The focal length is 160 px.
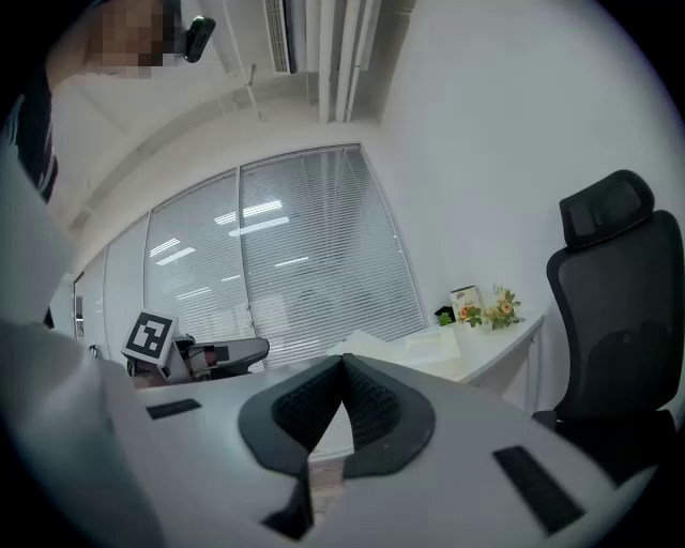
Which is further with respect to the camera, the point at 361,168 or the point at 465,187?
the point at 361,168

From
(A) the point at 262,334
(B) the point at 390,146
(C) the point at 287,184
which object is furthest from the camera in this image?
(B) the point at 390,146

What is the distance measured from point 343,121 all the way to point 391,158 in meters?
0.685

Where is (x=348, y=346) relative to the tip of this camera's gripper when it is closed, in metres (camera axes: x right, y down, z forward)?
(0.027, 0.309, 0.645)

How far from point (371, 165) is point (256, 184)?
948mm

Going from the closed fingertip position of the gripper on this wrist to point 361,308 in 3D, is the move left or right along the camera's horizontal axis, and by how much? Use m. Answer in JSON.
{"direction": "right", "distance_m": 0.113}

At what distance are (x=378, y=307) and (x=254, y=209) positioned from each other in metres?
1.102

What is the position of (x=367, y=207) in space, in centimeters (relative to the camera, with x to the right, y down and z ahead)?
(17.3, -48.4, 114.1)

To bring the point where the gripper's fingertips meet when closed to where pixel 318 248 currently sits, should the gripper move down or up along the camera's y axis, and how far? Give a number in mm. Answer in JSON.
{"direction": "up", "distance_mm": 206}

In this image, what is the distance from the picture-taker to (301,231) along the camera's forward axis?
104.0 cm

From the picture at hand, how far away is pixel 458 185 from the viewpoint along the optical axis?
2.500 feet

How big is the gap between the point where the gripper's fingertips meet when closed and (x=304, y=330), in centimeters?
90.4

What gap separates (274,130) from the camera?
1.194m

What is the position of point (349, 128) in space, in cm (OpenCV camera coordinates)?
(5.1, -140.9, 127.9)

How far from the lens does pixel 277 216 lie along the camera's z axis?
1042mm

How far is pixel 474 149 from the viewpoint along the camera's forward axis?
1.850 feet

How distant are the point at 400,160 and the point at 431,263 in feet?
3.122

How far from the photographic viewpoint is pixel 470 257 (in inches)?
32.67

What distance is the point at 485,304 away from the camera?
2.453 feet

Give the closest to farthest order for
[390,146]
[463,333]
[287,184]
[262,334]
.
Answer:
[463,333], [262,334], [287,184], [390,146]

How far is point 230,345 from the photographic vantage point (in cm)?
17.3

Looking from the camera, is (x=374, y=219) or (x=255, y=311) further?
(x=374, y=219)

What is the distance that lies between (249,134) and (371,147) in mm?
1200

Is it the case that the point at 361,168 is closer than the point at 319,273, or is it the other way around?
the point at 319,273

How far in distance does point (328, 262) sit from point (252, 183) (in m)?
0.893

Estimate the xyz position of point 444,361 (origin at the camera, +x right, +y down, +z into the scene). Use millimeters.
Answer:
(315, 279, 422)

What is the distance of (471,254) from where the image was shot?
81.6 cm
